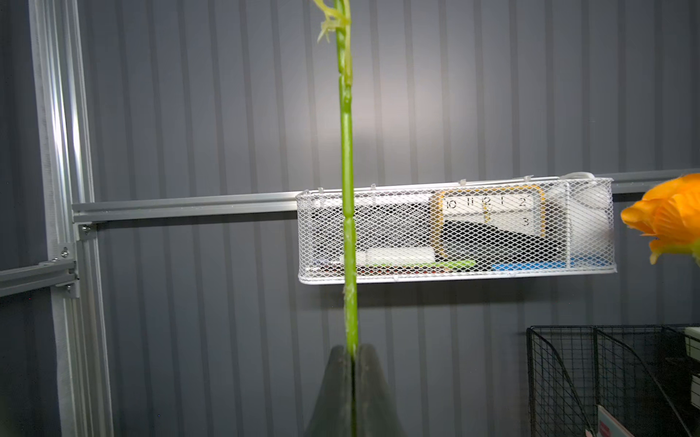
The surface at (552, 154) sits 40 centimeters from the camera.
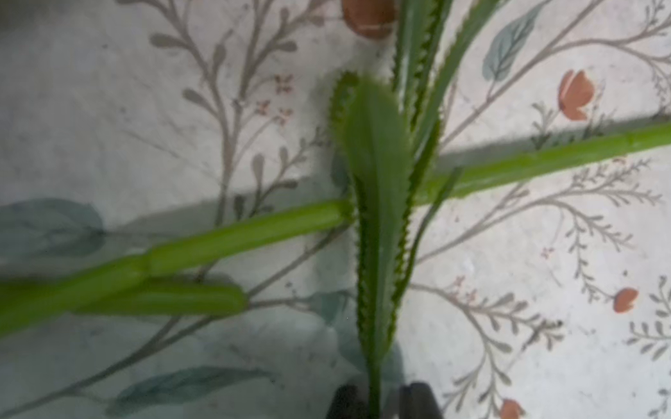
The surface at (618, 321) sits 12 centimeters from the camera.
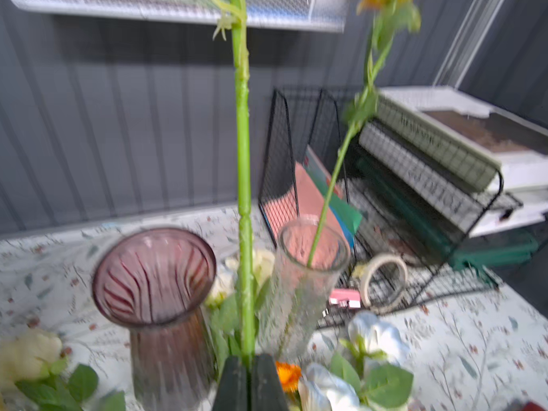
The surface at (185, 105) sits 48 centimeters from the camera.
